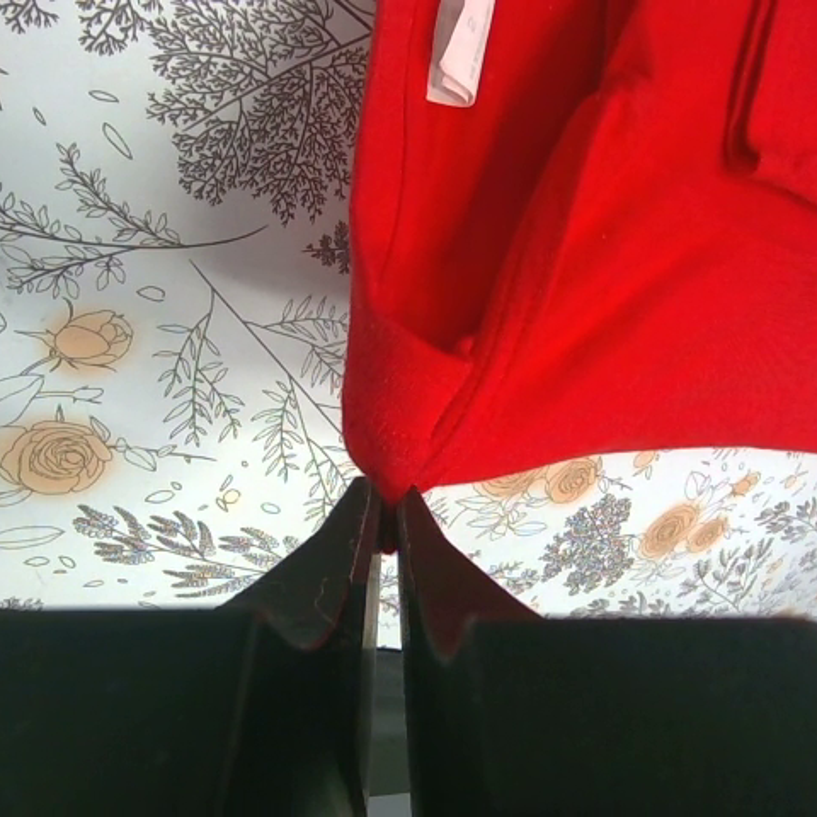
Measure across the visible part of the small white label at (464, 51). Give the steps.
Real size ≈ 1.2 cm
Endpoints: (434, 45), (482, 55)
Apparent size = √((482 - 434)² + (55 - 45)²) = 49 px
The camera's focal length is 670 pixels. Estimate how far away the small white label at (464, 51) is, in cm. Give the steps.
Depth = focal length × real size / apparent size = 670 × 1.2 / 49 = 16.4 cm
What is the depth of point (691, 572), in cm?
41.9
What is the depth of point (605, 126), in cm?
17.6
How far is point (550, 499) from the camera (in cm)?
30.7
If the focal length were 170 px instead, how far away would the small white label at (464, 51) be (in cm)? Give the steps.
Depth = focal length × real size / apparent size = 170 × 1.2 / 49 = 4.2 cm
